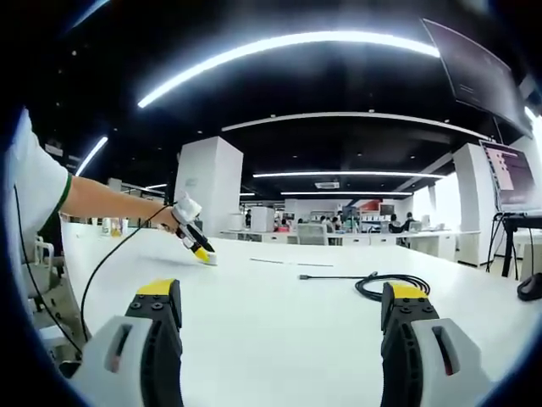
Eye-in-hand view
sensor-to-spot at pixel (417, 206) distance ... 16 ft
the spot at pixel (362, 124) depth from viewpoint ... 9 ft
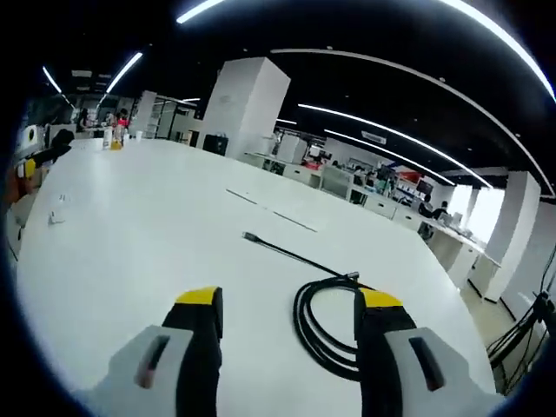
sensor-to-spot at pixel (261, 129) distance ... 11 ft
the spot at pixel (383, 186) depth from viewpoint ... 17 ft
